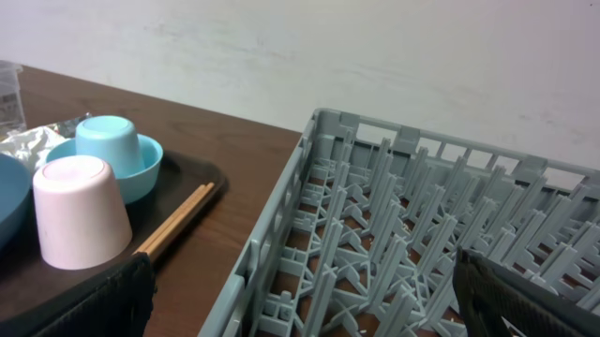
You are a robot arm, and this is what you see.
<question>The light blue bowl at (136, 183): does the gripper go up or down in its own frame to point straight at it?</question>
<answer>down</answer>
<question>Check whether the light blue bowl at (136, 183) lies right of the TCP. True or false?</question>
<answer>false</answer>
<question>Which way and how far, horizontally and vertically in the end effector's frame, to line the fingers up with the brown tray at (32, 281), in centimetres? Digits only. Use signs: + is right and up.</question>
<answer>(-22.4, -12.2)</answer>
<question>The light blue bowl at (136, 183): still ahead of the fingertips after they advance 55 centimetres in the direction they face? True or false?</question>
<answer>false</answer>
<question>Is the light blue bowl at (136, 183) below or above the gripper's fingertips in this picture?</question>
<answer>above</answer>
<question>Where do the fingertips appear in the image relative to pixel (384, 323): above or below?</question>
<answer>above</answer>
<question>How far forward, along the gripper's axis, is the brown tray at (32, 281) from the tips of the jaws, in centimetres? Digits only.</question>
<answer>11.8</answer>
